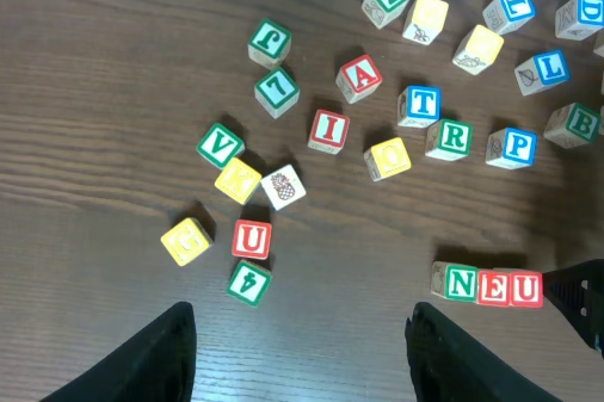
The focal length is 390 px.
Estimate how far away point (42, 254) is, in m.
0.34
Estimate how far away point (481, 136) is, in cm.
38.5
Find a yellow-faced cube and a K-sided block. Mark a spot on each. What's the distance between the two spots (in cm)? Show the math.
Yellow-faced cube: at (239, 179), depth: about 33.2 cm
K-sided block: at (512, 143), depth: about 35.5 cm
Offset in the image plane: about 25.0 cm
Depth offset = 35.5 - 33.2 = 2.3 cm
Total distance = sqrt(offset in the image plane^2 + depth offset^2) = sqrt(25.0^2 + 2.3^2) = 25.1 cm
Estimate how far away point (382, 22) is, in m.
0.37
